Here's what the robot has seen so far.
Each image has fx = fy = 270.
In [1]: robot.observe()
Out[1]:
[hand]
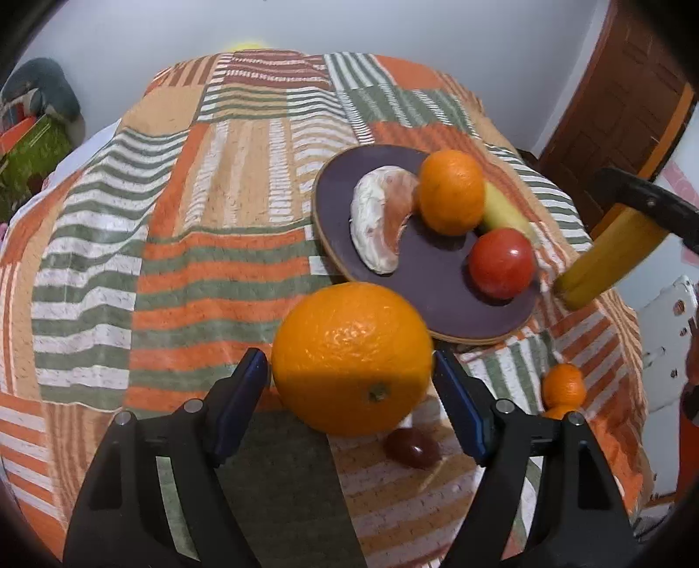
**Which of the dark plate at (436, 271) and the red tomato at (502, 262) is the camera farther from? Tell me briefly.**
Probably the dark plate.

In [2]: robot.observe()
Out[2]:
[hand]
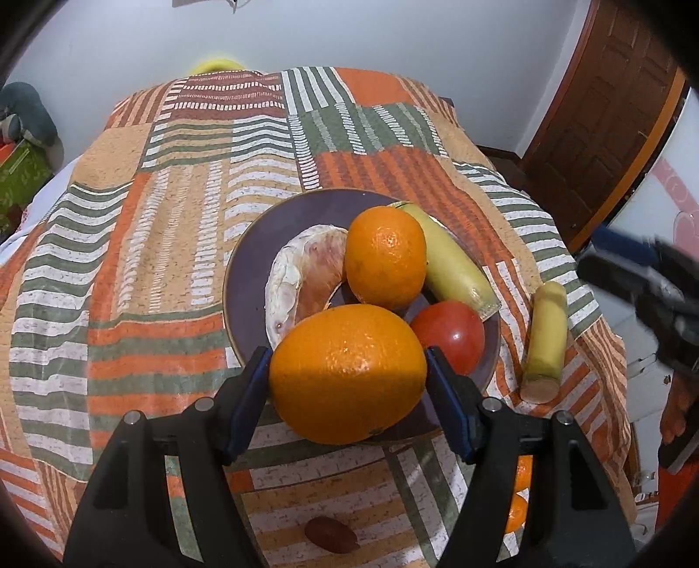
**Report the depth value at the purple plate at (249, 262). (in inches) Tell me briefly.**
Somewhere near 6.3 in.

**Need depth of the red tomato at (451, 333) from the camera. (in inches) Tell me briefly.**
Roughly 5.3 in from the viewpoint.

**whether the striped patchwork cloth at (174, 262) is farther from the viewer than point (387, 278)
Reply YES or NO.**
YES.

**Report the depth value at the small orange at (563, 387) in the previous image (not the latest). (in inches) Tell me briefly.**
5.0 in from the camera.

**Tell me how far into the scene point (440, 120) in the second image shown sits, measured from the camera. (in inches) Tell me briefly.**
15.2 in.

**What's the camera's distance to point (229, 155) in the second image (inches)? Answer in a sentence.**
The camera is 10.1 in from point (229, 155) in the second image.

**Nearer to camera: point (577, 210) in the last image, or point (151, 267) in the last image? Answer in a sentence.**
The closer one is point (151, 267) in the last image.

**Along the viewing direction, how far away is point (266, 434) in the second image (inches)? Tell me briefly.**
5.0 in or so.

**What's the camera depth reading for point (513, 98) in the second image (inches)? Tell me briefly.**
49.1 in or so.

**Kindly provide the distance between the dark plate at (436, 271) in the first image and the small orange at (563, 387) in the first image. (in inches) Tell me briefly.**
Somewhere around 4.9 in.

